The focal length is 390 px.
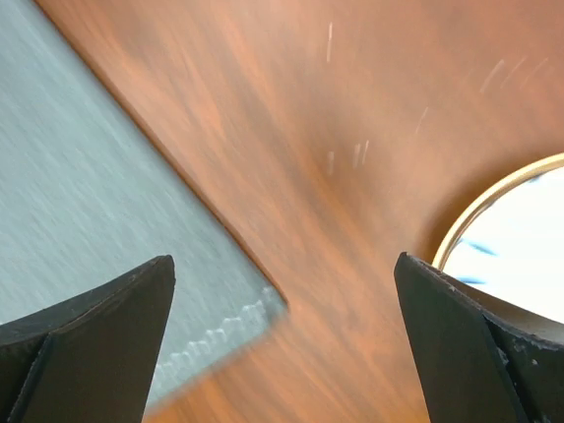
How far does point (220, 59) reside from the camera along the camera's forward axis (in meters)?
0.275

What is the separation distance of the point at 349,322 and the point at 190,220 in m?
0.146

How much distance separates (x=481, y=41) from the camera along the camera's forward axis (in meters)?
0.249

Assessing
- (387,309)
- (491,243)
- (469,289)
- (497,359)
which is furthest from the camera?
(387,309)

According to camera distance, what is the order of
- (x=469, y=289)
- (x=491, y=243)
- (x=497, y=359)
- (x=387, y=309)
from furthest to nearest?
(x=387, y=309) → (x=491, y=243) → (x=469, y=289) → (x=497, y=359)

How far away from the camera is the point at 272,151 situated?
28.2 centimetres

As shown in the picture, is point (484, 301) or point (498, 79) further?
point (498, 79)

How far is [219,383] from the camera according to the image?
32.6 cm

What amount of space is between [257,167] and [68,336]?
0.217m

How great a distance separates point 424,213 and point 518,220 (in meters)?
0.058

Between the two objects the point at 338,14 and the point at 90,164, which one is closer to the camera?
the point at 338,14

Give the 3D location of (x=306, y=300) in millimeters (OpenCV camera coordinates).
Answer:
(19, 69, 300)

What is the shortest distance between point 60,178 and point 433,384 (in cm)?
30.7

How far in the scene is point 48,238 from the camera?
0.322 meters

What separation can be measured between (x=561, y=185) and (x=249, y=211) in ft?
0.680

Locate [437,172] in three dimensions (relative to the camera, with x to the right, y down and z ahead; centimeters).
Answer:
(10.8, -2.7, 26.8)

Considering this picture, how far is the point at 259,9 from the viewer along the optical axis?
0.869ft

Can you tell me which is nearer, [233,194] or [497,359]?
[497,359]

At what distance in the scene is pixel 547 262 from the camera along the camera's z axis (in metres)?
0.244

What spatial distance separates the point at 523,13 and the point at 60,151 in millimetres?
343

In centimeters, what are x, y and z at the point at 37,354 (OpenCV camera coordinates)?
(-4.4, 2.6, 6.9)

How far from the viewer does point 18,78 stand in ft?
0.981

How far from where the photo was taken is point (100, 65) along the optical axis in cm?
28.8
